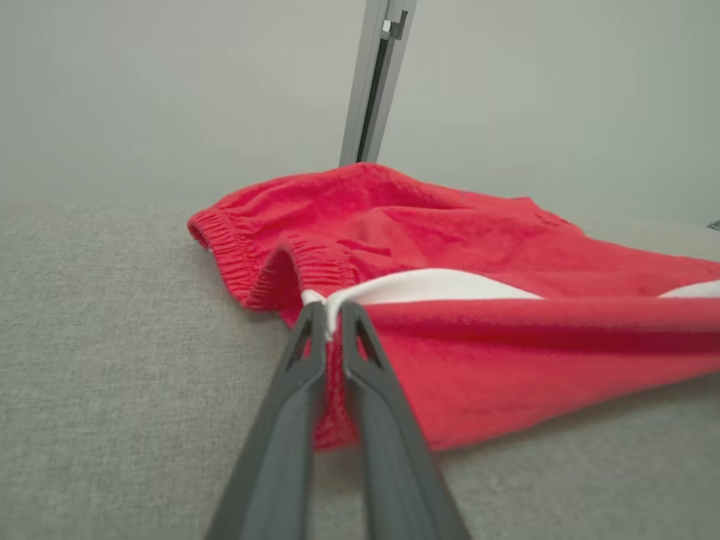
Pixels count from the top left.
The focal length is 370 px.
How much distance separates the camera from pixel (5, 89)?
About 440 mm
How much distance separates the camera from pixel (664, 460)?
About 160 mm
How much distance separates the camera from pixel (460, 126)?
About 639 mm
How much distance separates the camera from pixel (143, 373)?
About 146 mm
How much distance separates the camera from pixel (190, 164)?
About 563 mm
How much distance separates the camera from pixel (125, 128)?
About 508 mm
